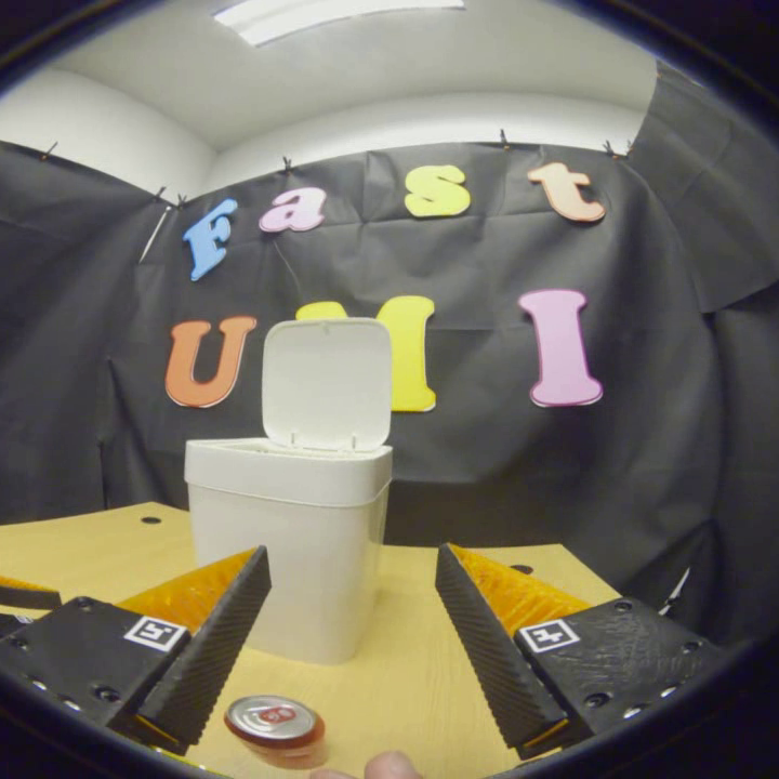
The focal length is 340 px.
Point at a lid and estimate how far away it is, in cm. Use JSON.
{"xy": [328, 355], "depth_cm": 47.6}
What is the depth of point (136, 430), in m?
0.943
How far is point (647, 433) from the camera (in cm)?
55.7
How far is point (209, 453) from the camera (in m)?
0.302
